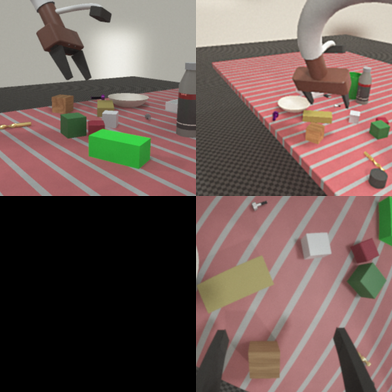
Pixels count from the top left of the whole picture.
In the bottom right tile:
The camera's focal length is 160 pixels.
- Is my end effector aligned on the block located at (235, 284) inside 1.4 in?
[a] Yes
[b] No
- b
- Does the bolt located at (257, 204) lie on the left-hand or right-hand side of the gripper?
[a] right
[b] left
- b
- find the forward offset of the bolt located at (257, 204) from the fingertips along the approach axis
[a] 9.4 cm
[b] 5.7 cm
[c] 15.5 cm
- c
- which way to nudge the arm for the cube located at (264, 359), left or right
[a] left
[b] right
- a
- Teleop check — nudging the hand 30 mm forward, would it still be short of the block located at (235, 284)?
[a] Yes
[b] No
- a
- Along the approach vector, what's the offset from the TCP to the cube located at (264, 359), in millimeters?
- 16 mm.
